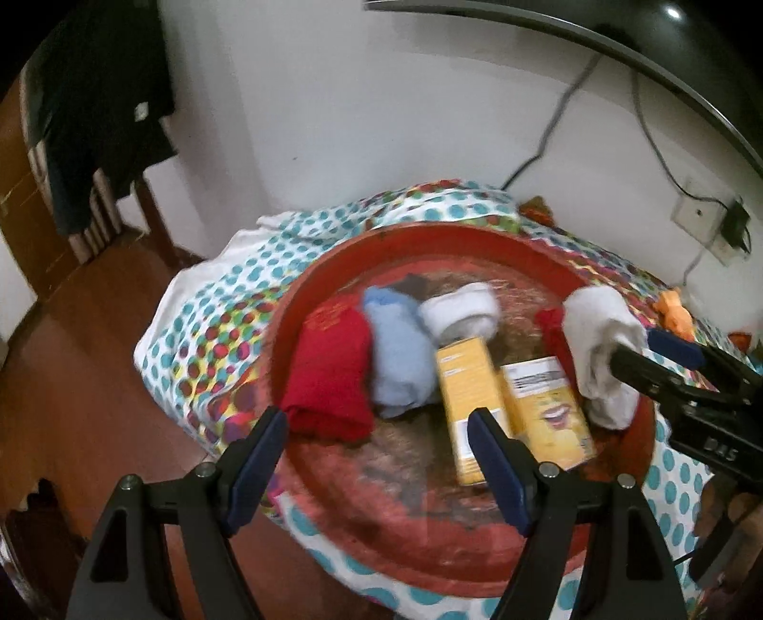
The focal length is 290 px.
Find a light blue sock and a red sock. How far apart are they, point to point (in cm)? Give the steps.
Light blue sock: at (404, 382), depth ~ 17.0 cm
Red sock: at (324, 403), depth ~ 15.4 cm
Offset in the image plane ~ 4.5 cm
Depth offset = 17.0 - 15.4 = 1.6 cm
Straight-line distance = sqrt(offset in the image plane**2 + depth offset**2) = sqrt(4.5**2 + 1.6**2) = 4.8 cm
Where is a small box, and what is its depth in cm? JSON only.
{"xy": [467, 373], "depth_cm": 16.5}
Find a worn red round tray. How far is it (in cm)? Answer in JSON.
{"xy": [387, 500], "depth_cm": 15.8}
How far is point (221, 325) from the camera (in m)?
0.368
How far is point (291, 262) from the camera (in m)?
0.523
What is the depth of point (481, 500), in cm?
15.6
